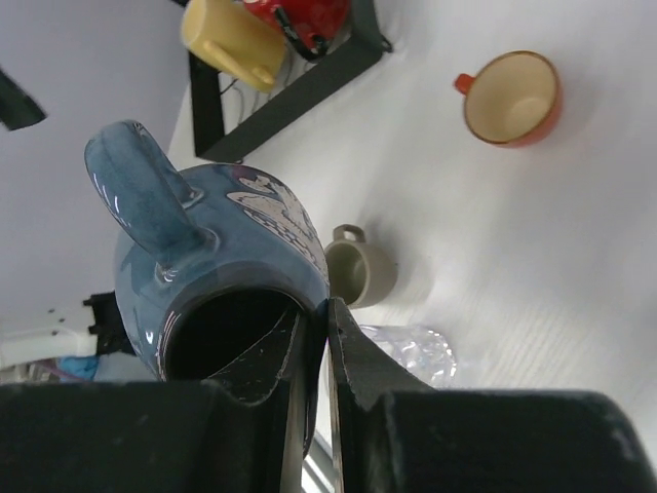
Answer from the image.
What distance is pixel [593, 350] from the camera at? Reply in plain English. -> Estimated at 28.2 cm.
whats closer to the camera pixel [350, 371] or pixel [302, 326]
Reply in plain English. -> Going with pixel [350, 371].
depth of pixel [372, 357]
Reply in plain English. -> It's 8.9 cm away.
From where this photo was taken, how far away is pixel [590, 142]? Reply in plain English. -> About 29.0 cm from the camera.
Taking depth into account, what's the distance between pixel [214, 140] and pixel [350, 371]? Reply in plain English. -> Around 55.0 cm, point to point.
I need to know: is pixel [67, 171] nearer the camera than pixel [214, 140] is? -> no
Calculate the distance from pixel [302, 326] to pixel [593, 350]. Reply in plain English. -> I get 26.4 cm.
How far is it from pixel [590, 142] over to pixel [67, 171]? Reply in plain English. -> That's roughly 80.0 cm.
